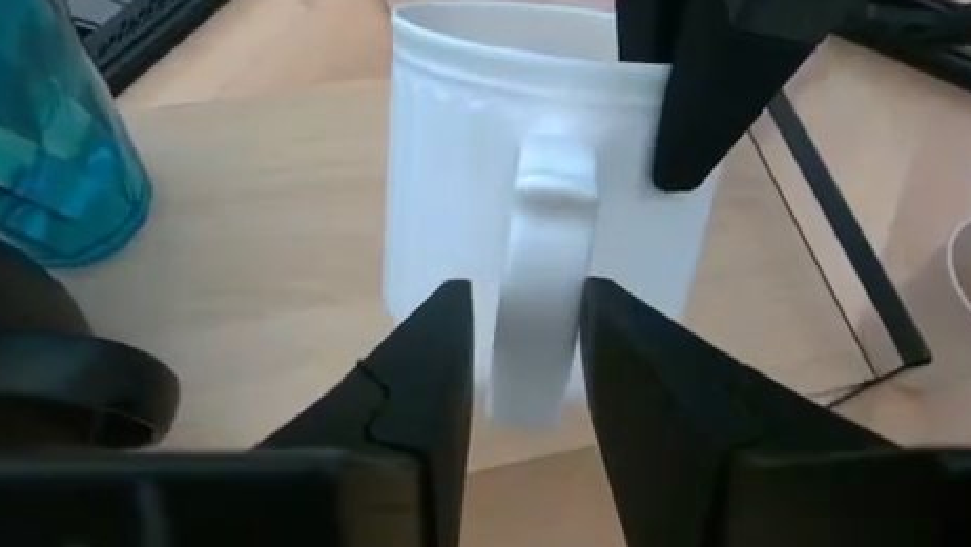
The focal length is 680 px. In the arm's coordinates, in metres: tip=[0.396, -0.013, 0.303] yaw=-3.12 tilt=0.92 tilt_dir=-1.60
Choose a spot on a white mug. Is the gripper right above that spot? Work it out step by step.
White mug: pixel (522, 232)
Where the gripper would land: (520, 336)
Offset right in the picture ≈ -0.001 m
Offset up in the picture ≈ 0.013 m
Picture right, in the arm's axes = (cos(yaw), sin(yaw)) = (cos(-3.12), sin(-3.12)) = (-1.000, -0.022)
Picture up, in the arm's axes = (-sin(yaw), cos(yaw)) = (0.022, -1.000)
Move = offset right * picture right + offset up * picture up = -0.001 * (-1.000, -0.022) + 0.013 * (0.022, -1.000) = (0.001, -0.013) m
Goal = tip + move = (0.396, -0.013) + (0.001, -0.013) = (0.397, -0.026) m
Length of the move = sqrt(0.001^2 + (-0.013)^2) = 0.013 m
Lined up (within 0.02 m)? 0.013 < 0.02, so yes
